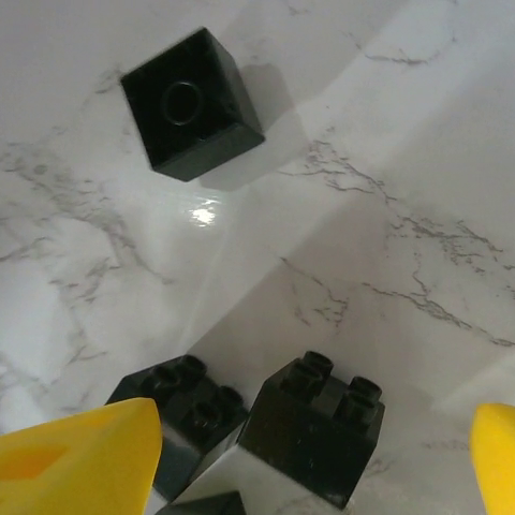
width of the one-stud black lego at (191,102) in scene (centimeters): 3
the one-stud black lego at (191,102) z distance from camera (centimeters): 12
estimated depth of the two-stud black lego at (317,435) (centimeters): 10
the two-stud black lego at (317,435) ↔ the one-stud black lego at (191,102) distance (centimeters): 10
